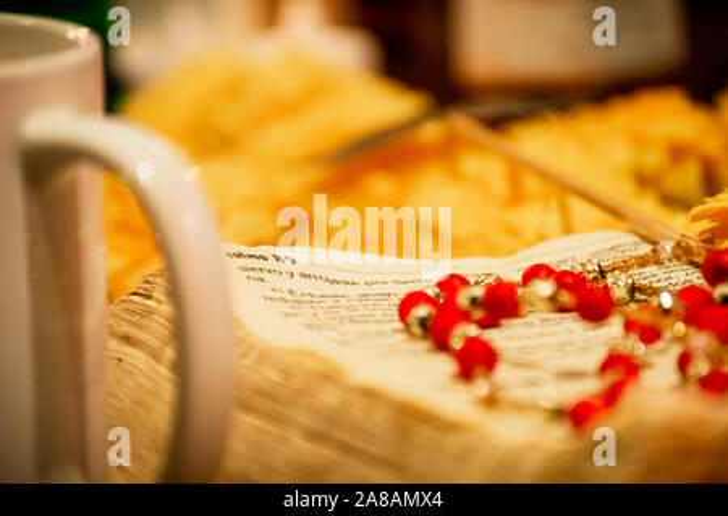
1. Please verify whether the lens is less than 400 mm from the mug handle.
Yep
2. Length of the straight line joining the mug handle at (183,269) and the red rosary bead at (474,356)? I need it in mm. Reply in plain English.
roughly 78 mm
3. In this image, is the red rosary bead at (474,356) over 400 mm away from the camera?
Nope
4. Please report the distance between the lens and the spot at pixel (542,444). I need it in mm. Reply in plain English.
273 mm or so.
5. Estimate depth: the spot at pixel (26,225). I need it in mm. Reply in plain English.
255 mm, roughly.
